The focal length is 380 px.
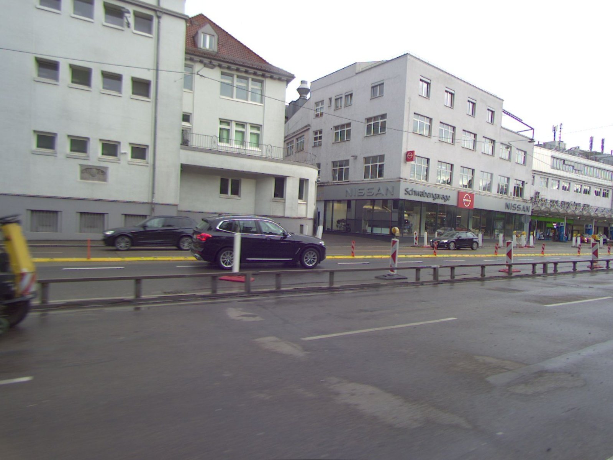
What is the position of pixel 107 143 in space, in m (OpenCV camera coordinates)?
(-11.83, -4.93, 22.74)

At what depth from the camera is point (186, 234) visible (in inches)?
448

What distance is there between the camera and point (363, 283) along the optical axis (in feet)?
33.0

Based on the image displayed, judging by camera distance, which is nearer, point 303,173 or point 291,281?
point 291,281

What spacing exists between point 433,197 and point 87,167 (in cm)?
3009

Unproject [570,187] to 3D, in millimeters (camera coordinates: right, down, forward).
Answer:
(54914, -8454, 77269)

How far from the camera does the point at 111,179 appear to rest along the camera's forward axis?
73.8 ft

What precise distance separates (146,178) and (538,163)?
7251cm

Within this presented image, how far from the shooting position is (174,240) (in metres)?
11.2

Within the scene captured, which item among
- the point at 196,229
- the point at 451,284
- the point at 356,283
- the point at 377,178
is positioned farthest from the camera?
the point at 377,178

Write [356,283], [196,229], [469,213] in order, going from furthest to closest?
[469,213] > [196,229] > [356,283]

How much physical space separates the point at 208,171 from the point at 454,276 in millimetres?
19214

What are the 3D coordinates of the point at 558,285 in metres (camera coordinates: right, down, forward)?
(7.51, 1.60, 11.05)

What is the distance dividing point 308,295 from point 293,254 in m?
4.50

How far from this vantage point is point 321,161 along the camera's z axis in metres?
44.3

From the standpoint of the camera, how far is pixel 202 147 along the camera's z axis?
30.7 m

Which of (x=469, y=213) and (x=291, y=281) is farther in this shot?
(x=469, y=213)

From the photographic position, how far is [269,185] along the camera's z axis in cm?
2821

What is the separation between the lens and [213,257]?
11.7 m

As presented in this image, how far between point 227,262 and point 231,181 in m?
20.0

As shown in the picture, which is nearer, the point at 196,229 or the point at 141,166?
the point at 196,229

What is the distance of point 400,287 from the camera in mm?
10082

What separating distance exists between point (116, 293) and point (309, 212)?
22.6 metres
